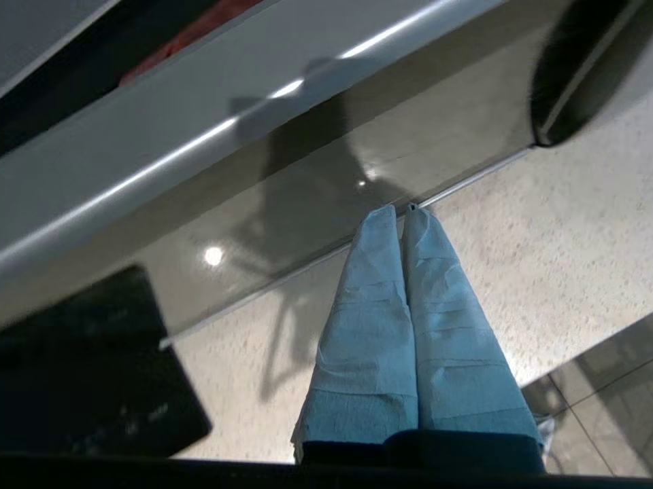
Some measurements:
Does the spot at <590, 358> appear closer to the camera than the spot at <243, 369> in this picture? Return a boolean.
true
What's the as-the-crow-flies distance from the spot at <503, 258> to the spot at <149, 425>? (in cm) Digits only.
36.3
how far the spot at <277, 396> from the spot at <243, 369>
(in cm) Digits only.
4.1
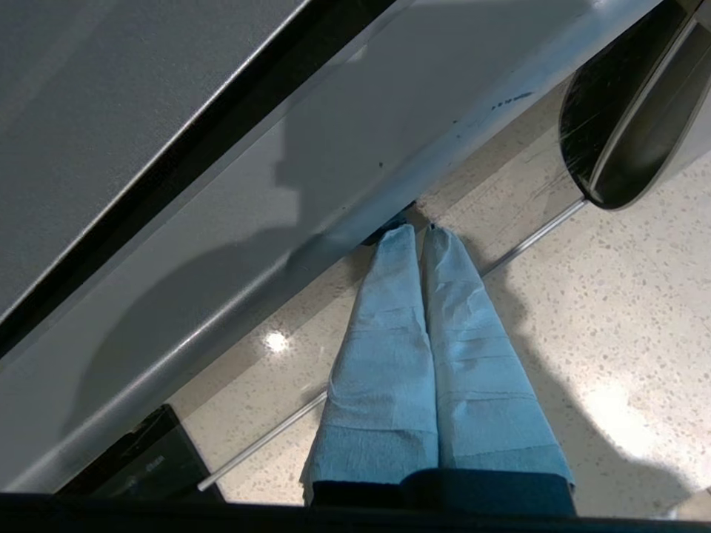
What's the as-the-crow-flies distance from the spot at <649, 477> to the spot at <681, 510>? (in cm) Digits only.
2.8
how far the spot at <614, 374> from the spot at <592, 353>
(in cm) Digits only.
1.9
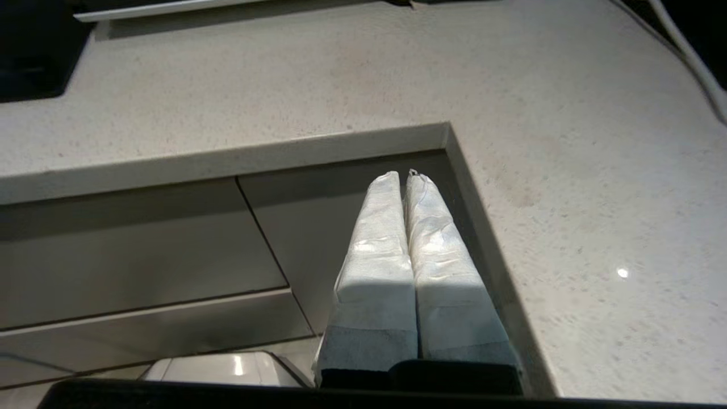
What's the as-the-crow-flies distance from the spot at <291, 66> to the spot at <287, 221>? (in cm) Digits only.
17.6
how far the spot at <517, 251> from the spot at <669, 191>
(in cm) Digits only.
14.8
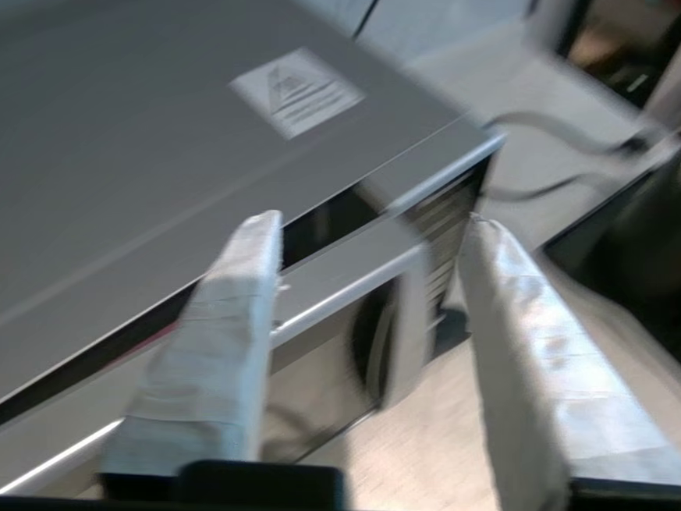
What's the as-the-crow-flies distance from the spot at <188, 43> to the spot at <72, 72>? (in cm) Digits only.
9.4
how far the spot at <463, 53> from the spot at <257, 54>
(in cm) Digits only.
56.8
